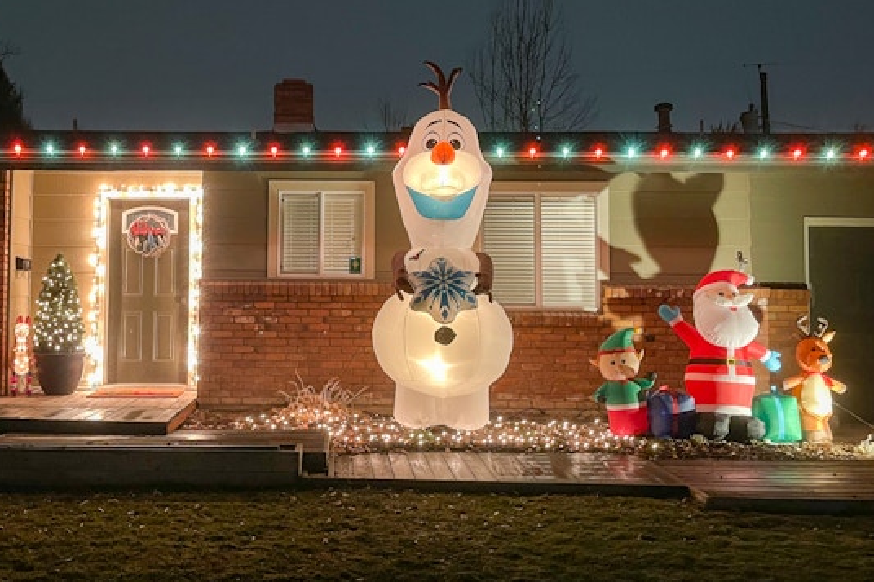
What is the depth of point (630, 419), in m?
8.703
